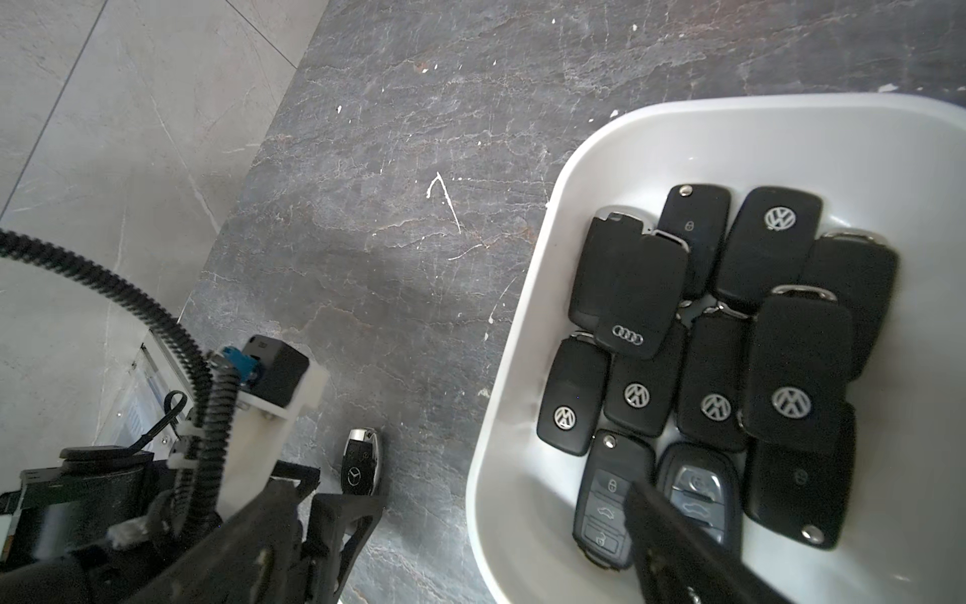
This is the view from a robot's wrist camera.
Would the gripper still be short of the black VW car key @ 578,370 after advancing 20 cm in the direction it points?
No
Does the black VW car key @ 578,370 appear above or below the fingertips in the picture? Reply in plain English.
In the picture, the black VW car key @ 578,370 is above the fingertips.
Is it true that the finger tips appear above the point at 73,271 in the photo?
No.
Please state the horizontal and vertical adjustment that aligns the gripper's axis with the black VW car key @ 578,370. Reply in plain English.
Move 6.9 cm to the right and 4.0 cm down.
